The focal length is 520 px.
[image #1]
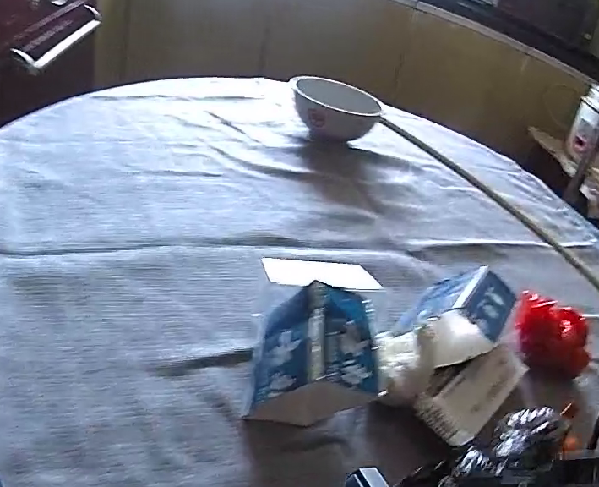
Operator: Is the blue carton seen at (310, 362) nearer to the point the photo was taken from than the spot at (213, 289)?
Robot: yes
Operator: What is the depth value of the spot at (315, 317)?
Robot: 28.6 cm
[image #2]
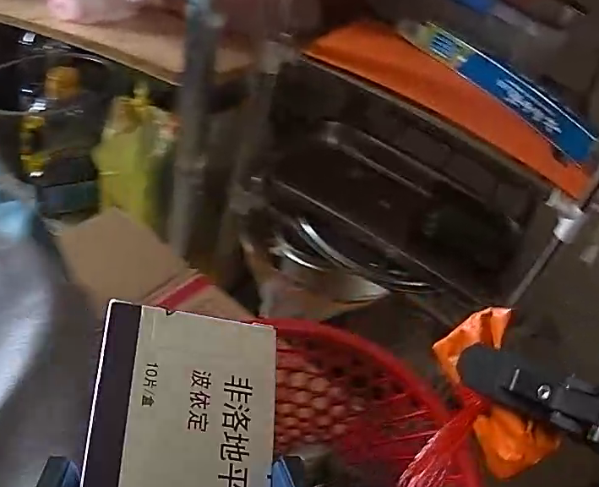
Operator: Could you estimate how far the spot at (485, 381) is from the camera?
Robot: 19.2 cm
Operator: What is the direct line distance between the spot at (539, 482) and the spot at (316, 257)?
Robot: 74.5 cm
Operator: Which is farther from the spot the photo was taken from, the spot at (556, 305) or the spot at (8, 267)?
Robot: the spot at (556, 305)
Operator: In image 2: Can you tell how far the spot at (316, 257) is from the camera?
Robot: 63.8 cm
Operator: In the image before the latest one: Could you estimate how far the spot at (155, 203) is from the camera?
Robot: 43.5 cm
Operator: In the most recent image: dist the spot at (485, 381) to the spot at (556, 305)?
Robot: 83.9 cm
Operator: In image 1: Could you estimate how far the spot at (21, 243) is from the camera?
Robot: 34.7 cm
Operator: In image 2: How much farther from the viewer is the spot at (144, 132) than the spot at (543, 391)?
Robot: 50.2 cm
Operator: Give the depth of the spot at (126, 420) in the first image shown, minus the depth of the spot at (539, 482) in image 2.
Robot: -67.9 cm
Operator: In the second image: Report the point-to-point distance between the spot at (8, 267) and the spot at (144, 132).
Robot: 46.9 cm
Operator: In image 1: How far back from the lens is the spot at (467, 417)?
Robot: 31.4 cm
